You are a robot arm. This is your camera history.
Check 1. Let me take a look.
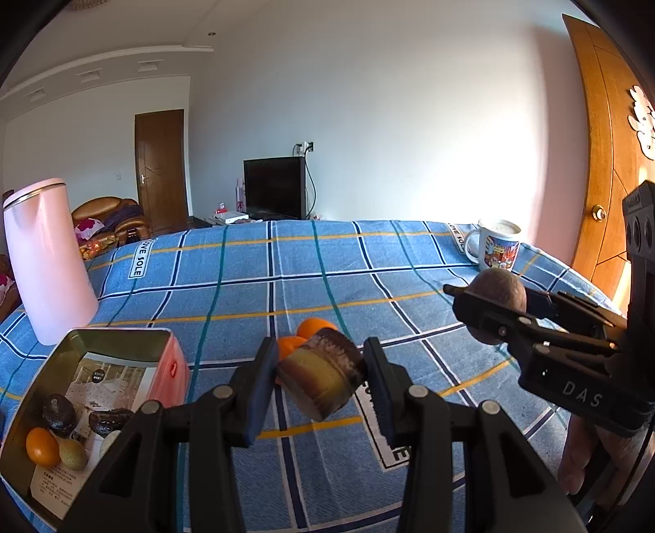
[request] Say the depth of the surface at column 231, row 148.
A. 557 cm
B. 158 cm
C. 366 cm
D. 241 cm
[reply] D. 241 cm
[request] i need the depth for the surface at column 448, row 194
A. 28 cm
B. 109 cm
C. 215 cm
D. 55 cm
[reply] B. 109 cm
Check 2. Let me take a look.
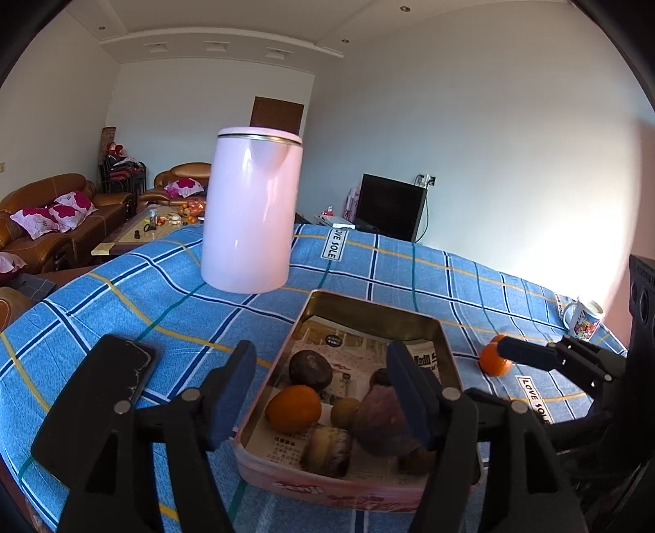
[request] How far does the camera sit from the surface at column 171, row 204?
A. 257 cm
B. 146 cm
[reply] A. 257 cm
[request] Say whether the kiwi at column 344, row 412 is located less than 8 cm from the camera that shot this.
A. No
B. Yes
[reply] A. No
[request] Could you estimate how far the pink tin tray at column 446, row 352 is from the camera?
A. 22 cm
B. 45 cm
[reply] A. 22 cm
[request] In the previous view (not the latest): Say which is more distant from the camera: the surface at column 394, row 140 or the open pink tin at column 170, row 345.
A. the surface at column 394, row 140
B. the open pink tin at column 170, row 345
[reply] A. the surface at column 394, row 140
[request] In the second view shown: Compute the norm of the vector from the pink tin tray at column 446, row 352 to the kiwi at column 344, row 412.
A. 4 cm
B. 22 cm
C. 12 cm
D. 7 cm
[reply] C. 12 cm
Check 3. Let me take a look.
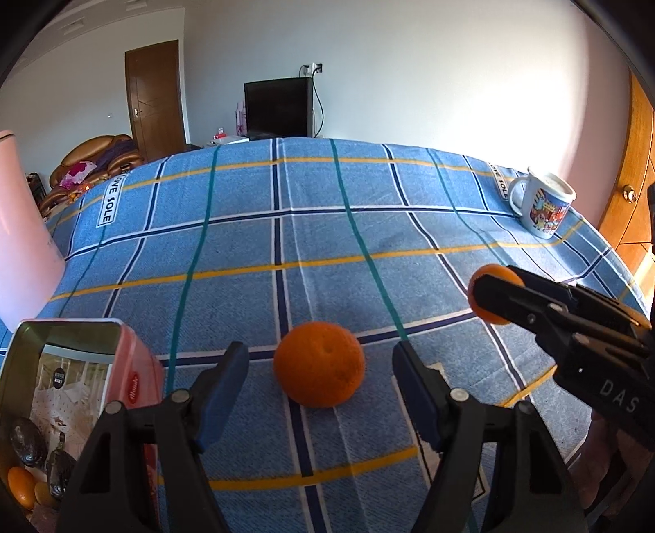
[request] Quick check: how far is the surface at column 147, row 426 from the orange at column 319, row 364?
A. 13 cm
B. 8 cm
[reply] B. 8 cm
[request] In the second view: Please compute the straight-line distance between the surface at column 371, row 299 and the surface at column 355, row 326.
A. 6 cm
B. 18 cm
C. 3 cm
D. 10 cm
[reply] D. 10 cm
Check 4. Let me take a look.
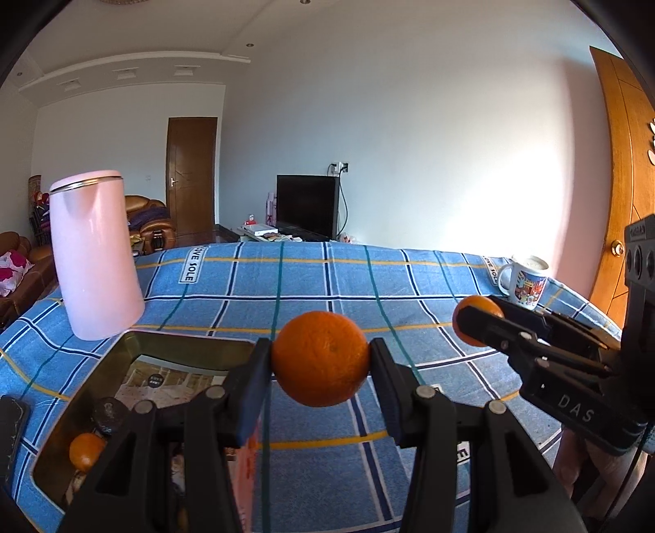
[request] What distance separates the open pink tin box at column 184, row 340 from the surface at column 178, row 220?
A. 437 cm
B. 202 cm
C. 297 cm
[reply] A. 437 cm
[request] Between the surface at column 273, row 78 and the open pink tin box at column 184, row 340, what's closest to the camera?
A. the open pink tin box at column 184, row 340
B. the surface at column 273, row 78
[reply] A. the open pink tin box at column 184, row 340
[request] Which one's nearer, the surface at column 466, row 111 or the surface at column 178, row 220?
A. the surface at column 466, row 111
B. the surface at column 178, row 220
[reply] A. the surface at column 466, row 111
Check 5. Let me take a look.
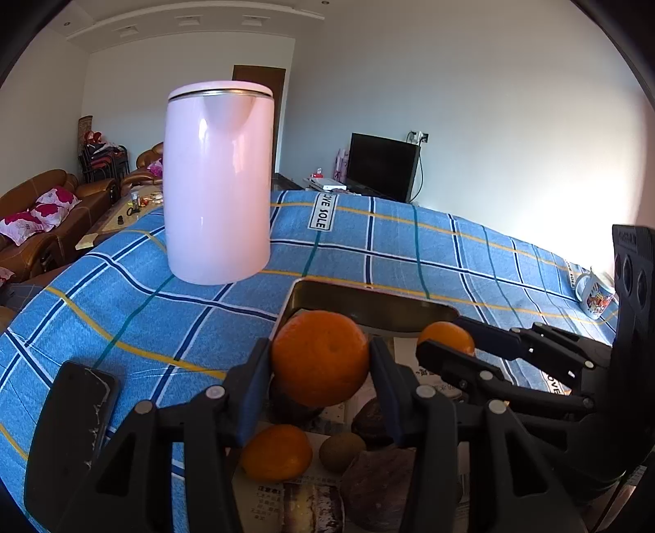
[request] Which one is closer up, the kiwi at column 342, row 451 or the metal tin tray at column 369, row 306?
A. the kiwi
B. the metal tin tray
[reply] A. the kiwi
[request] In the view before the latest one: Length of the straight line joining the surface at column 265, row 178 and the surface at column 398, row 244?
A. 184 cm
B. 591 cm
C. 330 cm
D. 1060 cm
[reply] A. 184 cm
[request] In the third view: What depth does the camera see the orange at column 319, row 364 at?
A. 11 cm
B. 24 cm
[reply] A. 11 cm
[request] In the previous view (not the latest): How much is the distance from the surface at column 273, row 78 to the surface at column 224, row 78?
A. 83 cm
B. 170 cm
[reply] B. 170 cm
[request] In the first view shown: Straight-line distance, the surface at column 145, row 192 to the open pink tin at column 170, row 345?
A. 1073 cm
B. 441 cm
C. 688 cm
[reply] B. 441 cm
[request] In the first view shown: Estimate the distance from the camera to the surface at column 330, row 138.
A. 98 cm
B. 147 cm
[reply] B. 147 cm
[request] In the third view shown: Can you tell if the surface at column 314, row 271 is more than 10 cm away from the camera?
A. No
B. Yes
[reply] B. Yes
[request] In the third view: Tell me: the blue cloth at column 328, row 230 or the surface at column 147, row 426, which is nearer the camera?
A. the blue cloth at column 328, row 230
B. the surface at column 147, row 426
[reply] B. the surface at column 147, row 426
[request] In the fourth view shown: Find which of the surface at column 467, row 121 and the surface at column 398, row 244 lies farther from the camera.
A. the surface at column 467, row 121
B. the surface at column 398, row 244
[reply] B. the surface at column 398, row 244
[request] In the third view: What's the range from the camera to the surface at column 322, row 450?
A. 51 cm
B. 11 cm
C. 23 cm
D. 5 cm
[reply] B. 11 cm
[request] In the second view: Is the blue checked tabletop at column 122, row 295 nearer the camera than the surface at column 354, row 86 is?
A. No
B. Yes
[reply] B. Yes
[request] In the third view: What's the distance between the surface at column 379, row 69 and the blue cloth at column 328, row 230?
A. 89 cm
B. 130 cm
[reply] B. 130 cm
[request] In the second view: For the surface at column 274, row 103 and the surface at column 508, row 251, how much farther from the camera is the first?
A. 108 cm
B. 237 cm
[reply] B. 237 cm
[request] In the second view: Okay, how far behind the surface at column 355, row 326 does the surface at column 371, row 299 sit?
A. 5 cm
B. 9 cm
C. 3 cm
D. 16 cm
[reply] B. 9 cm
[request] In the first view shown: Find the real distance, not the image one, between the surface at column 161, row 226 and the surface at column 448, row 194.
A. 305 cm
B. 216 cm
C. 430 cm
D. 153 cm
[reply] C. 430 cm
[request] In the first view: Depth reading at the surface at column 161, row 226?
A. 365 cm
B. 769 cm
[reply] A. 365 cm
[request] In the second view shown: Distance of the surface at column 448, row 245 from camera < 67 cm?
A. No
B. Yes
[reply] A. No
